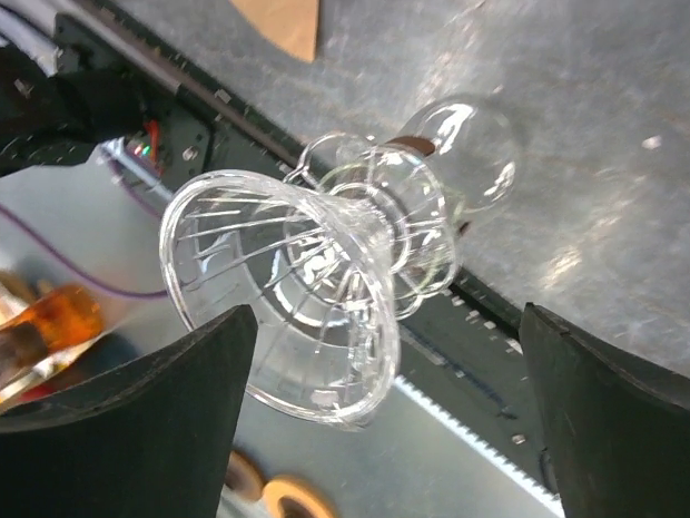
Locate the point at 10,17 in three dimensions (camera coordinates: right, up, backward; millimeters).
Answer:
(-342, 249, -528)

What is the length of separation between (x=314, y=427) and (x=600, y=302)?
37.2 cm

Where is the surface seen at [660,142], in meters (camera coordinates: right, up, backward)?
(0.185, 0.069, -0.263)

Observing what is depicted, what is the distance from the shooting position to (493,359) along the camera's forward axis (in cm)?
39.4

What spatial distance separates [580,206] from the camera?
30.4cm

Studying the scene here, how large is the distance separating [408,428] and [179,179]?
340mm

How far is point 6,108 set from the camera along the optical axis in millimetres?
364

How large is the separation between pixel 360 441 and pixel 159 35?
0.453 meters

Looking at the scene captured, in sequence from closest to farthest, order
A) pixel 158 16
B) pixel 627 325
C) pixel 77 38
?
pixel 627 325, pixel 158 16, pixel 77 38

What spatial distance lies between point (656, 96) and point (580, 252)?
10.8 cm

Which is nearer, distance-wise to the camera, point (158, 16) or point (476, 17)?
point (476, 17)

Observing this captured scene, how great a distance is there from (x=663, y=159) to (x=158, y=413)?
11.67 inches

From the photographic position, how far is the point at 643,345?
32.1 cm

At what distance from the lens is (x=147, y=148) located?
1.638ft

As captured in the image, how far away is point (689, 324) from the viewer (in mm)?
297

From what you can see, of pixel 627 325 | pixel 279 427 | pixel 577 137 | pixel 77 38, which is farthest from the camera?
pixel 279 427

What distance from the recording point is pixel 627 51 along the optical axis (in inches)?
9.99

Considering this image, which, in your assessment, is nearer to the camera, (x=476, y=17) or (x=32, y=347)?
(x=476, y=17)

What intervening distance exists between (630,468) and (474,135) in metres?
0.276

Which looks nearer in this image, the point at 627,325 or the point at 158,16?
the point at 627,325

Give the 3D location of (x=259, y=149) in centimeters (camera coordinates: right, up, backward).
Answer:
(-7.4, 9.6, -43.2)

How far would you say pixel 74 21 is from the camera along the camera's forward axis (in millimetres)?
475

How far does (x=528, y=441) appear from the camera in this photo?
1.334 ft
